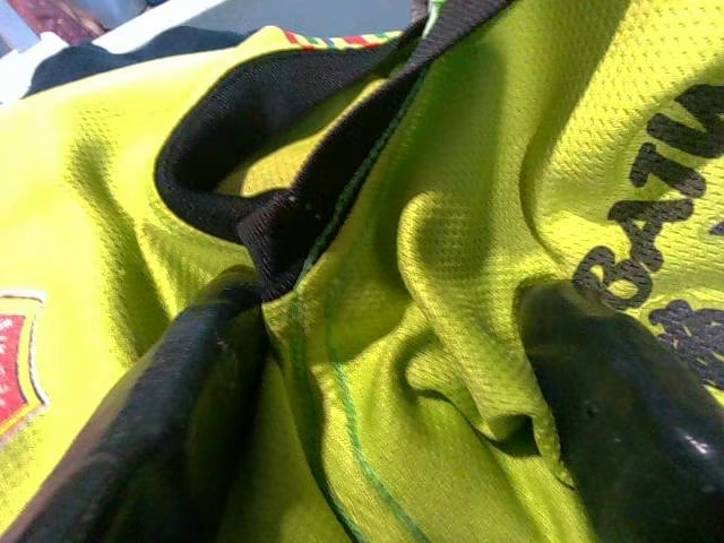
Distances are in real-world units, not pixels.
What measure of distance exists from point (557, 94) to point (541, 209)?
0.022m

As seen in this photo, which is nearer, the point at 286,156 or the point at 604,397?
the point at 604,397

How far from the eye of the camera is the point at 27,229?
99 millimetres

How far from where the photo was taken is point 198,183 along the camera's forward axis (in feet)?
0.307

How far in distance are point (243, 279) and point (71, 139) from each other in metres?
0.055

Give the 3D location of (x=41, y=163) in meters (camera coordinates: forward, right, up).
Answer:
(0.102, -0.074, 0.025)

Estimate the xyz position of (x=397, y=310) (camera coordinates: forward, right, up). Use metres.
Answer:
(0.095, 0.006, -0.008)

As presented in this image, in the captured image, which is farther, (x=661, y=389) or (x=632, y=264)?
(x=632, y=264)

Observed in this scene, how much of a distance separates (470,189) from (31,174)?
0.324 feet

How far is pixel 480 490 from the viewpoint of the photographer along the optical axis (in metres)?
0.082

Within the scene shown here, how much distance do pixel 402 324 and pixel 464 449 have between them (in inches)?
1.05

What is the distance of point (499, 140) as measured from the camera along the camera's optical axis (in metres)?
0.089

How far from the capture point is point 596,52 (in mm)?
78

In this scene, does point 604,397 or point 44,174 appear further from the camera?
point 44,174

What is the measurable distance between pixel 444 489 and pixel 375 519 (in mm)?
13

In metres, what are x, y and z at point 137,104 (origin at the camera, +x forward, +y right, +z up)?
(0.101, -0.052, 0.038)

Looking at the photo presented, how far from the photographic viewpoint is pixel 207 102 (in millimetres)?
90

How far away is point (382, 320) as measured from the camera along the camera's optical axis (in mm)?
94

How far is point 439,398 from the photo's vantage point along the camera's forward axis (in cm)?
8.9

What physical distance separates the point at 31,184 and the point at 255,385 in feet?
0.240

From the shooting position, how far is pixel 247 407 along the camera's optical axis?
2.99 inches
